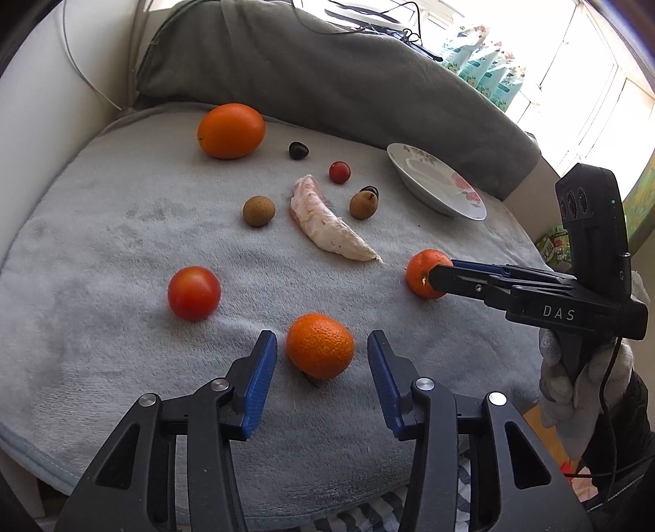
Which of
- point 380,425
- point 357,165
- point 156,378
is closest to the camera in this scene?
point 156,378

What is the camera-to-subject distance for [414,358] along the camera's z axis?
16.1cm

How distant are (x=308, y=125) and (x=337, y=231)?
26.7cm

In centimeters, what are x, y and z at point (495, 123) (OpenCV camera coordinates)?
(33.9, -29.0, 34.2)

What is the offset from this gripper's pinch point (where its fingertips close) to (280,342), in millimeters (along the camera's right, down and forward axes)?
(-24, 7, 10)

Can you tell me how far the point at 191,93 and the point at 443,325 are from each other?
0.444 metres

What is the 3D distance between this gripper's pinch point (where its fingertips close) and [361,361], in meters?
0.037

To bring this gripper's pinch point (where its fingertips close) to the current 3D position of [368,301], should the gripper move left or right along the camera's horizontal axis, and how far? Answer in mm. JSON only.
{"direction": "right", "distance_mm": 34}

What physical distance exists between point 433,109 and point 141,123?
1.501ft

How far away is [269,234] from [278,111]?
26.0cm

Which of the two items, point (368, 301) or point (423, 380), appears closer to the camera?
point (423, 380)

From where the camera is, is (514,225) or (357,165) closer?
(357,165)

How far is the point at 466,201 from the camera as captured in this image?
34.8cm

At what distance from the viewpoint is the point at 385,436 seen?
0.396 ft

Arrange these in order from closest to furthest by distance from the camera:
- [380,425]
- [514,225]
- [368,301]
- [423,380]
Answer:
[423,380]
[380,425]
[368,301]
[514,225]

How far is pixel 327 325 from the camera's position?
0.406 ft

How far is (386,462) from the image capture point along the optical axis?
11.0 cm

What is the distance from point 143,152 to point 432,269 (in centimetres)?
31.6

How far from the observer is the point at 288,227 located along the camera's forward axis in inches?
8.03

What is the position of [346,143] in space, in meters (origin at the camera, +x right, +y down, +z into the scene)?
(0.037, -0.201, 0.359)

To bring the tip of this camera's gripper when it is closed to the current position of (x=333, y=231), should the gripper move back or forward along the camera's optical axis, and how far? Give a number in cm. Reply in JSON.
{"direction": "forward", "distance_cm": 5.8}

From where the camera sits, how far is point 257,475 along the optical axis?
0.296 feet

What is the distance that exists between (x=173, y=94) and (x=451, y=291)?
44.0 cm

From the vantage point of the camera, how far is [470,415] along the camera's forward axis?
0.203 ft

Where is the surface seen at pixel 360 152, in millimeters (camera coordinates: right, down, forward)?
(58, -183, 354)

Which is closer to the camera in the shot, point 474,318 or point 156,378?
point 156,378

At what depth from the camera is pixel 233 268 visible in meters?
0.163
